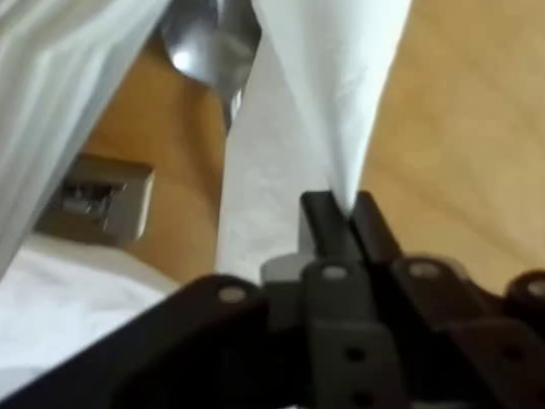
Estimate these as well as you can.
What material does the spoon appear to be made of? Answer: Shiny metal
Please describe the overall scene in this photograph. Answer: A dark mechanical gripper at the bottom of the view is holding a piece of thin white material. A spoon and a small silver-coloured metallic object lie nearby on a light brown surface. More white material is visible along the left side, and the image is somewhat blurry.
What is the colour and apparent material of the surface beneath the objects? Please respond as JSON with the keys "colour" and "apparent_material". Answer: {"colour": "light brown", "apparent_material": "wood"}
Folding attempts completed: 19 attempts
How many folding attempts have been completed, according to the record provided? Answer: A total of 19 attempts have been completed.
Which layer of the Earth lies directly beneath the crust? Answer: The mantle
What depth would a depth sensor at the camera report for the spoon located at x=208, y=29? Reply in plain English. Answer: Looks like 248 millimetres.
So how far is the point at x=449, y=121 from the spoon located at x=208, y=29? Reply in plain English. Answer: 115 millimetres or so.
